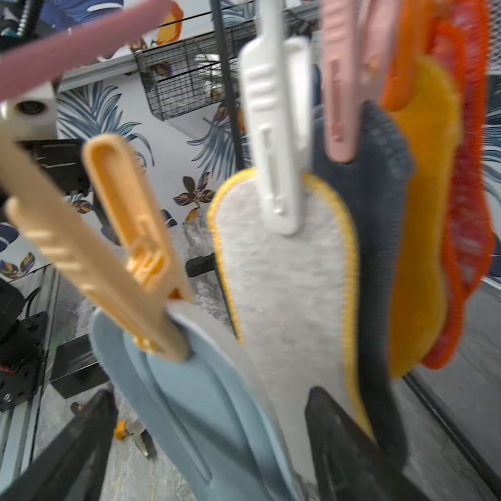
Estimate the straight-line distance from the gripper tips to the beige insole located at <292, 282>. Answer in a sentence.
The straight-line distance between the gripper tips and the beige insole located at <292, 282> is 0.050 metres.
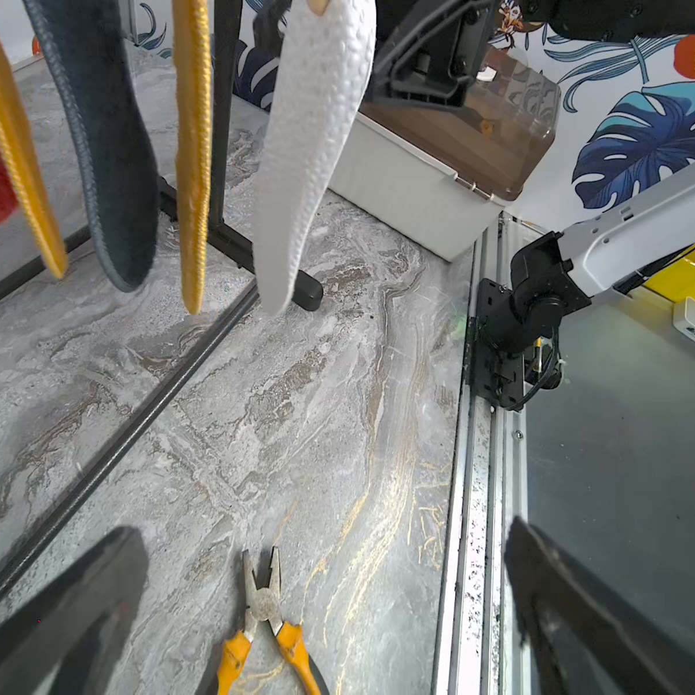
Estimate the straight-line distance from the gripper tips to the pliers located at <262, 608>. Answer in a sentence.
The straight-line distance between the gripper tips and the pliers located at <262, 608> is 0.259 metres.
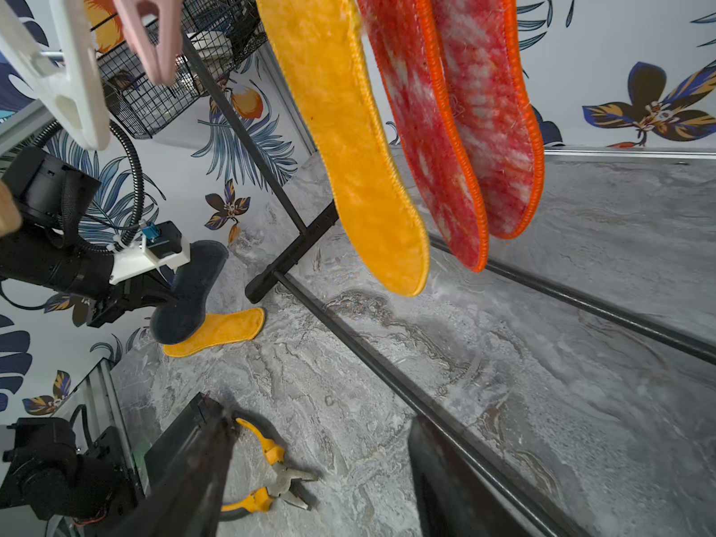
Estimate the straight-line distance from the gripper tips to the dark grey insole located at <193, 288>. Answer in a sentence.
The straight-line distance between the gripper tips and the dark grey insole located at <193, 288> is 0.413 metres.
